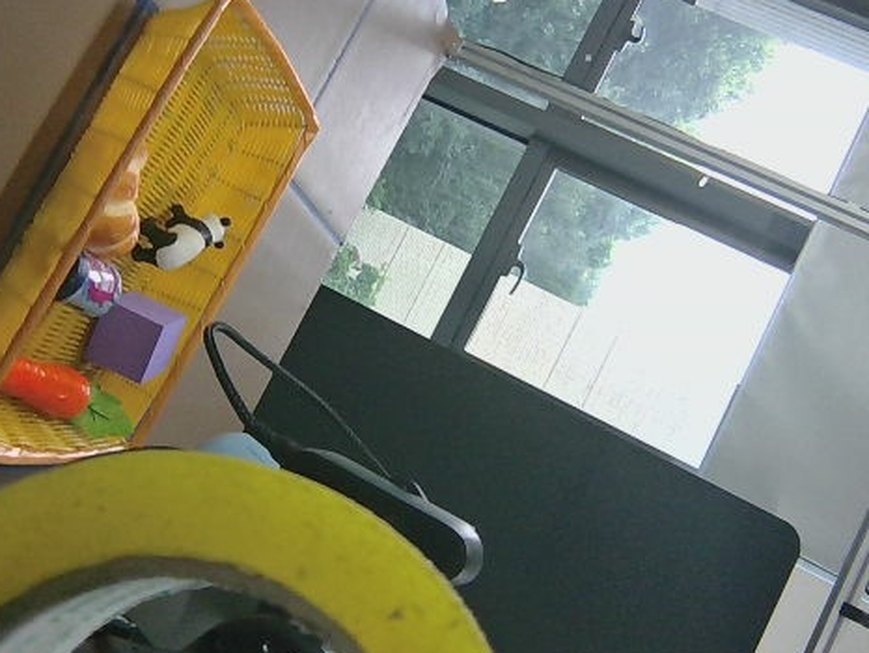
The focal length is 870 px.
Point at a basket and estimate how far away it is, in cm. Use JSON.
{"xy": [207, 90], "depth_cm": 80.7}
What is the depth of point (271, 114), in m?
0.891
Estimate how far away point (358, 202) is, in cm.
146.0
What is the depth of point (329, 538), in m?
0.118
